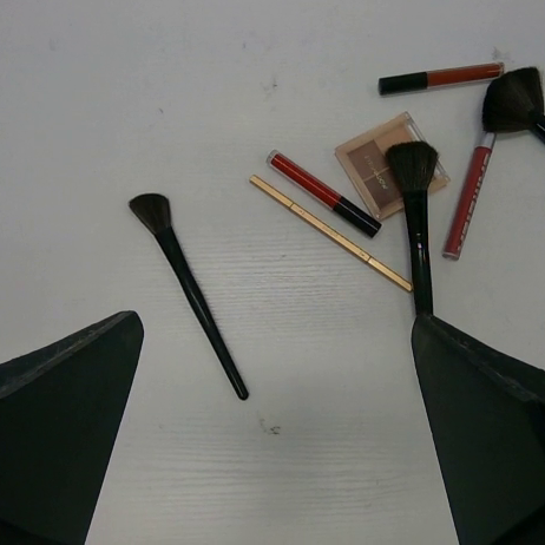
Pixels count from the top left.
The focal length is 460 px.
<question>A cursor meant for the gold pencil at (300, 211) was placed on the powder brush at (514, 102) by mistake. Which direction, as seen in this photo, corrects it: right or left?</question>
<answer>left</answer>
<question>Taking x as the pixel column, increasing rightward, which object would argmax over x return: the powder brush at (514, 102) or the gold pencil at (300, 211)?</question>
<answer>the powder brush</answer>
